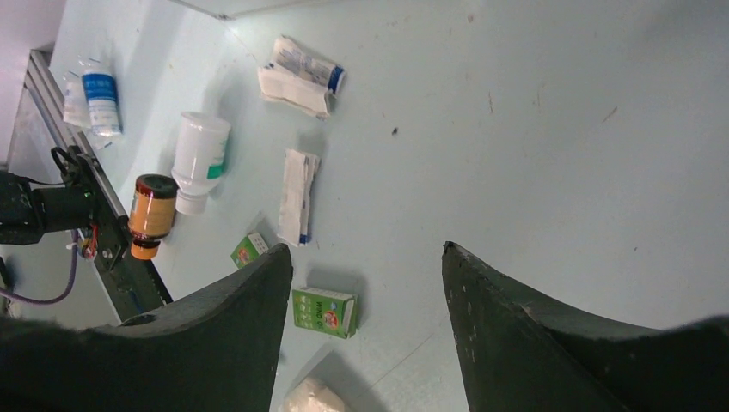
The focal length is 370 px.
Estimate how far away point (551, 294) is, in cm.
23.1
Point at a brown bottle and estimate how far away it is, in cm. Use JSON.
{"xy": [156, 193], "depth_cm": 40.3}
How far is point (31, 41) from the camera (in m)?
0.61
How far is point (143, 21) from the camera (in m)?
0.44
